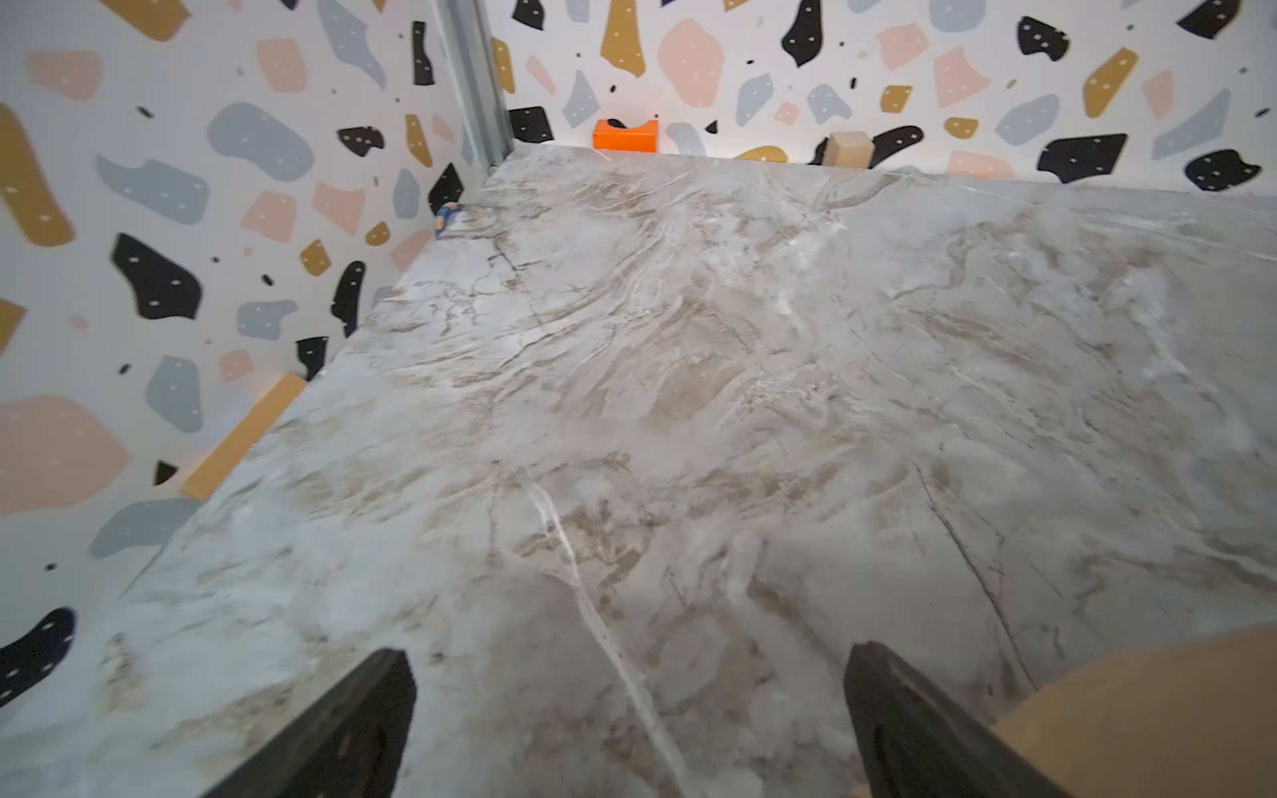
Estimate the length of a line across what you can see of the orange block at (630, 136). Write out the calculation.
Actual span ≈ 5.9 cm
Edges: (593, 136), (656, 136)
Span in pixels = 656 - 593 = 63 px
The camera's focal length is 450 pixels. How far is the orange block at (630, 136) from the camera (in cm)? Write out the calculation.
Depth = focal length × actual span / span in pixels = 450 × 5.9 / 63 = 42.1 cm
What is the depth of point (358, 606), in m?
0.180
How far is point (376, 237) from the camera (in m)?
0.342
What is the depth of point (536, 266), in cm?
31.5
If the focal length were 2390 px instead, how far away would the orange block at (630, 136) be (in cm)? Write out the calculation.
Depth = focal length × actual span / span in pixels = 2390 × 5.9 / 63 = 223.8 cm
